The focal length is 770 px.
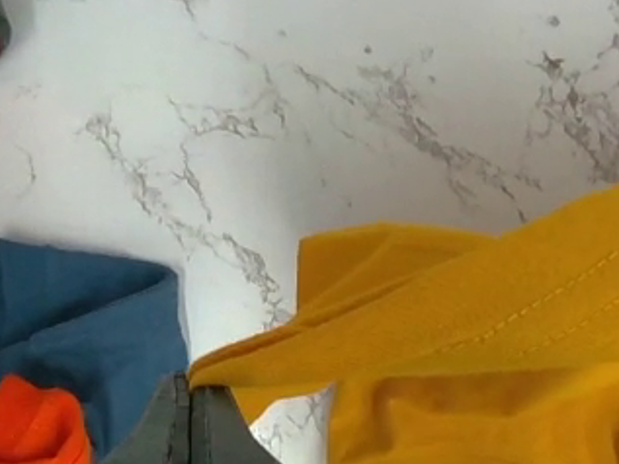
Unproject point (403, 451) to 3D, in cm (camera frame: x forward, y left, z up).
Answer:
(25.7, -3.1, -7.4)

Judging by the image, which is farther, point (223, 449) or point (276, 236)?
point (276, 236)

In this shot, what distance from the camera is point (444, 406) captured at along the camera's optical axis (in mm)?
248

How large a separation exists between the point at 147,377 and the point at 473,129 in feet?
0.583

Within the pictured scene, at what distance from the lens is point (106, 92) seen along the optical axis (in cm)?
35.5

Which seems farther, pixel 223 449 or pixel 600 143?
pixel 600 143

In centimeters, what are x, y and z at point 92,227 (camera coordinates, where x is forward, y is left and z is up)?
(34.8, 10.1, 0.2)

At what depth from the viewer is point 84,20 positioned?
358 millimetres

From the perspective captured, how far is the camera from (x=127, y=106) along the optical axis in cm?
35.4

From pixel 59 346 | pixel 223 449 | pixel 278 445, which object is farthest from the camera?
pixel 278 445

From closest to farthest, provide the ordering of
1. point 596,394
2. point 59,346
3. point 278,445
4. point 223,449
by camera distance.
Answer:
point 223,449, point 596,394, point 59,346, point 278,445

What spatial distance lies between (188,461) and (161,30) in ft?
0.959

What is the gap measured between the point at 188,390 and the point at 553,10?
0.939ft

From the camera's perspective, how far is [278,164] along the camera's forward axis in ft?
1.149

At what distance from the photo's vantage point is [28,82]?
355mm

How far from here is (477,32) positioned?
1.166 ft

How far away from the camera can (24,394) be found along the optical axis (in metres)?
0.290

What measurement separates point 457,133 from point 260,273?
10.5cm

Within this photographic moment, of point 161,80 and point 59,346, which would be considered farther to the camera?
point 161,80

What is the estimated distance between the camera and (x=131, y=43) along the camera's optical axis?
35.7 cm

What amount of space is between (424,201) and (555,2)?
0.335 feet

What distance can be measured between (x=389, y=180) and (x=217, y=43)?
0.328 feet

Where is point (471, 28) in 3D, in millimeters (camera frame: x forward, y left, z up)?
(356, -69, 88)
